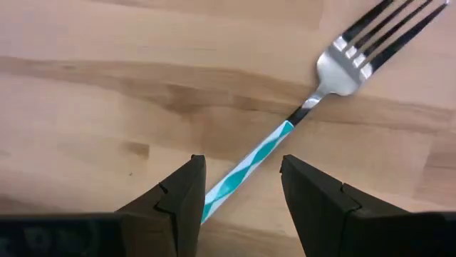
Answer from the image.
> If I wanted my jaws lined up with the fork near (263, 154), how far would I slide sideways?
0.5 inches right
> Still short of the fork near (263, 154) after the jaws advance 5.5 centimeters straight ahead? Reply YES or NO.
NO
